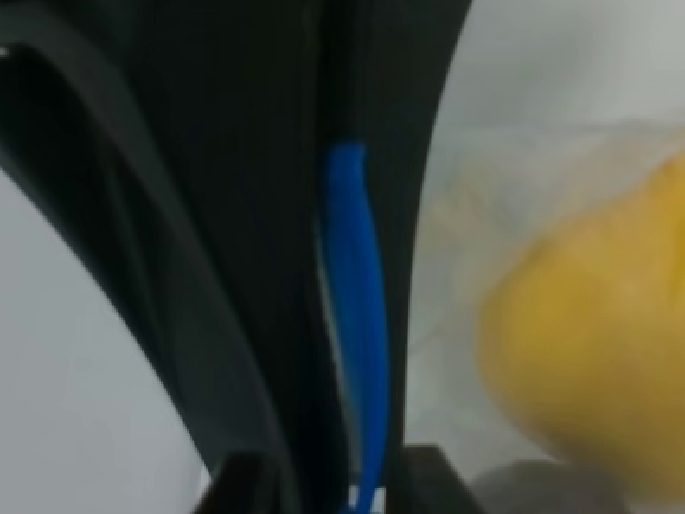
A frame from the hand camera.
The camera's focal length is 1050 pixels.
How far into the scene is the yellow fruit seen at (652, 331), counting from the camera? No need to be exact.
17 cm

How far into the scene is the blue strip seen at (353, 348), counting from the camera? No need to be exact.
10 cm

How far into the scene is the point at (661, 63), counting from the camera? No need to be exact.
24 cm

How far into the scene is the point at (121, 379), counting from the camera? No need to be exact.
37 cm

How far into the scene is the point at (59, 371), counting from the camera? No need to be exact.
37 cm

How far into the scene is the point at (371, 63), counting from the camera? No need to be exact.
9 cm

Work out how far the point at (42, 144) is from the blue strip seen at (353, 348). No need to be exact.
3 cm

